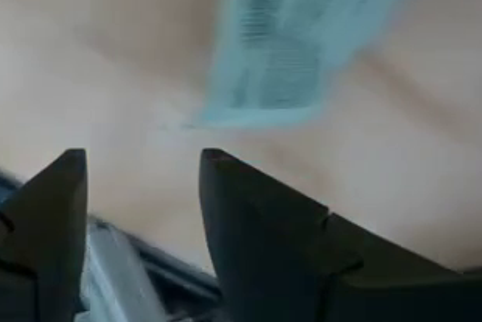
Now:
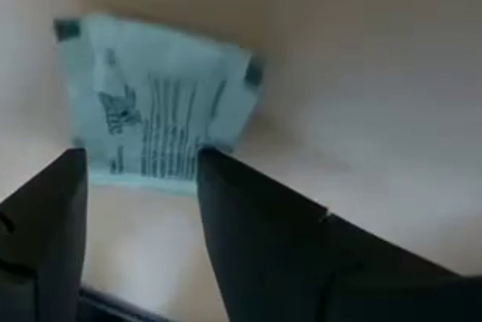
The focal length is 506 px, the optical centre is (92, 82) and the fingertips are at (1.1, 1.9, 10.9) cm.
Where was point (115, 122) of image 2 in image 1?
[253, 35]
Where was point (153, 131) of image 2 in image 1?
[283, 49]
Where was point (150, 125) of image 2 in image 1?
[284, 39]
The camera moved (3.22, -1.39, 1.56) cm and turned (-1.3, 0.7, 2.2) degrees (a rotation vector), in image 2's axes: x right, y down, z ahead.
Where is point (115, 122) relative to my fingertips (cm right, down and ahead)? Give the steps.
Same point in image 1: (253, 35)
Lens distortion: small
Without the rotation = (253, 35) rotated by (1.3, -0.7, -2.2) degrees = (244, 18)
Disparity in x = 244 - 115 = 129 px
Pixels from centre = 244 - 92 = 152 px
Depth = (focal length * move right - pixels from centre * move ahead) / disparity = (506 * 3.22 - 152 * 1.56) / 129 = (1629.32 - 237.12) / 129 = 1392.2 / 129 = 10.8 cm
Right of the camera = (x - centre x) * depth / focal length = (115 - 92) * 10.8 / 506 = 0.5 cm
Down from the camera = (y - centre y) * depth / focal length = (122 - 82) * 10.8 / 506 = 0.9 cm
From the fingertips = (right, down, depth) - fingertips = (0.5, 0.9, 10.8) - (1.1, 1.9, 10.9) = (-0.6, -1.0, -0.1) cm
Would the fingertips close on that exact spot? yes
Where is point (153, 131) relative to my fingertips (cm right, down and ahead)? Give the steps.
Same point in image 1: (283, 49)
Lens distortion: small
Without the rotation = (283, 49) rotated by (1.3, -0.7, -2.2) degrees = (275, 30)
Disparity in x = 275 - 153 = 122 px
Pixels from centre = 275 - 92 = 183 px
Depth = (focal length * move right - pixels from centre * move ahead) / disparity = (506 * 3.22 - 183 * 1.56) / 122 = (1629.32 - 285.48) / 122 = 1343.84 / 122 = 11.0 cm
Right of the camera = (x - centre x) * depth / focal length = (153 - 92) * 11.0 / 506 = 1.3 cm
Down from the camera = (y - centre y) * depth / focal length = (131 - 82) * 11.0 / 506 = 1.1 cm
From the fingertips = (right, down, depth) - fingertips = (1.3, 1.1, 11.0) - (1.1, 1.9, 10.9) = (0.2, -0.8, 0.1) cm
Would the fingertips close on that exact spot? yes
